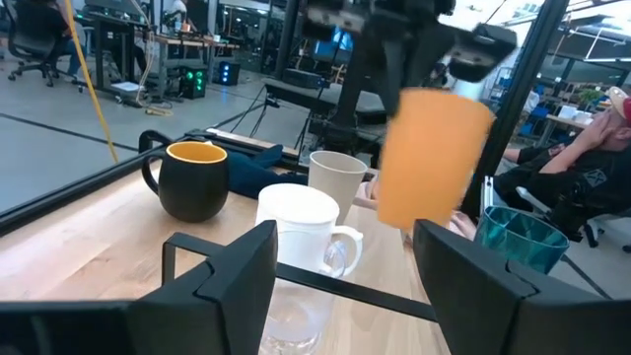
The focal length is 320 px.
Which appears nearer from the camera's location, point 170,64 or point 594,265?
point 594,265

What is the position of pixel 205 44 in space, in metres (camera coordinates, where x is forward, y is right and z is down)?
(4.828, -1.712, -2.063)

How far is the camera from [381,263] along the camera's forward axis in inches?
17.37

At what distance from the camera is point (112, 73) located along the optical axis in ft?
13.29

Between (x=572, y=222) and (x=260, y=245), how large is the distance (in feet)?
3.29

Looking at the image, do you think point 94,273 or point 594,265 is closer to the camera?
point 94,273

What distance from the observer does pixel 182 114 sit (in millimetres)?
4163

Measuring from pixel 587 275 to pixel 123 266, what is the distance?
354.7cm

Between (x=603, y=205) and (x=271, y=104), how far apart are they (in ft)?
3.83

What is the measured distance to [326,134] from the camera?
775mm

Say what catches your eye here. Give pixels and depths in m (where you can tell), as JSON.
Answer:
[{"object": "white handled mug", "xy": [307, 229], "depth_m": 0.309}, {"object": "cup", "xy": [429, 159], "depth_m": 0.235}, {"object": "person", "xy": [592, 148]}]

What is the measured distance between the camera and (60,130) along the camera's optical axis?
2.91 m

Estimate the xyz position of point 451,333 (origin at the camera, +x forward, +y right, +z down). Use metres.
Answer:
(0.083, 0.035, 0.040)

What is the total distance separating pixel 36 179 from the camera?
6.933 ft

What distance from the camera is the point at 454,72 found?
287mm

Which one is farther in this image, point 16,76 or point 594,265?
point 16,76

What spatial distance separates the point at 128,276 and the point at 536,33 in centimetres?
83.0

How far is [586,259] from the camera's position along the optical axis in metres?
2.99
